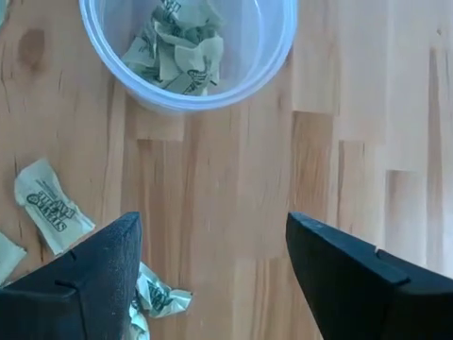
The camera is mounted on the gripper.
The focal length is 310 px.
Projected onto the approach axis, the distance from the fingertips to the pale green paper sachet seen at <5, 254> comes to 2.9in.
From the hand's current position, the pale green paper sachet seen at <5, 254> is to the left.
